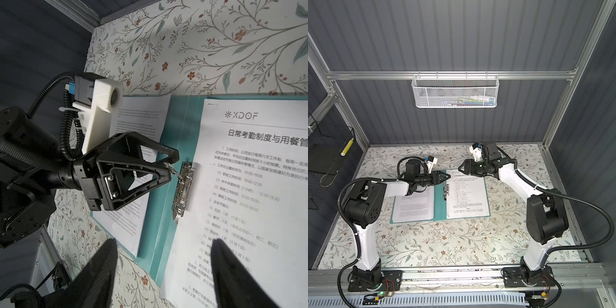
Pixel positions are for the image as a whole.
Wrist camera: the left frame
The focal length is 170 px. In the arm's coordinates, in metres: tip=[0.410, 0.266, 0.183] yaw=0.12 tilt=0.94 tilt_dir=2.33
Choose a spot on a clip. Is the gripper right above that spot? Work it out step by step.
Clip: pixel (183, 191)
Going straight down, the gripper lands at: (245, 216)
Offset right in the picture ≈ -0.092 m
Offset up in the picture ≈ 0.030 m
Picture right, in the arm's axes = (cos(yaw), sin(yaw)) = (cos(0.12), sin(0.12)) = (0.993, 0.120)
Picture up, in the arm's axes = (-sin(yaw), cos(yaw)) = (-0.120, 0.993)
Move = offset right × picture right + offset up × picture up = -0.092 × (0.993, 0.120) + 0.030 × (-0.120, 0.993) = (-0.095, 0.019) m
Target = tip + move = (0.410, 0.266) + (-0.095, 0.019) = (0.315, 0.285) m
Distance to move = √((-0.095)² + 0.019²) = 0.097 m
Lined up (within 0.02 m)? 0.097 ≥ 0.02, so no
